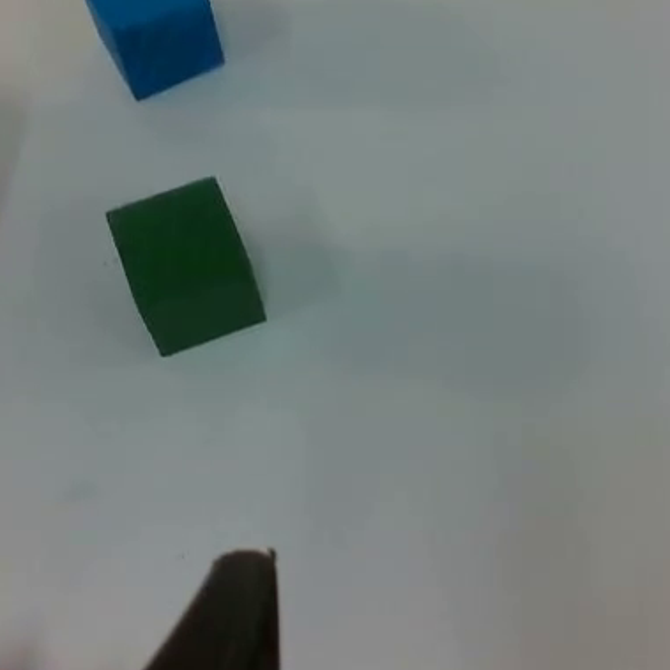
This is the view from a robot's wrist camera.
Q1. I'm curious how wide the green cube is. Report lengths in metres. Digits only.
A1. 0.049

